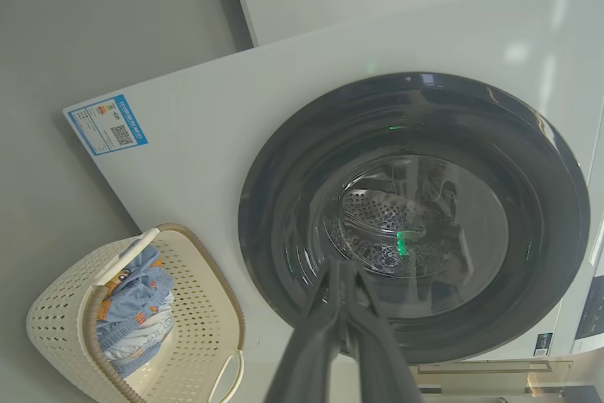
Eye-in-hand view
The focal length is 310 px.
**Question:** Is the width of the small blue label larger than 10 centimetres?
[A] No
[B] Yes
**Answer:** [A]

**Question:** camera frame: the location of the small blue label at (104, 120) relative to the basket at (163, 395), as left/right, up/down, forward/back distances?
[A] 2.6 centimetres right, 42.0 centimetres up and 9.8 centimetres back
[B] 2.6 centimetres left, 42.0 centimetres up and 9.8 centimetres back
[C] 2.6 centimetres left, 42.0 centimetres down and 9.8 centimetres back
[D] 2.6 centimetres right, 42.0 centimetres down and 9.8 centimetres back
**Answer:** [B]

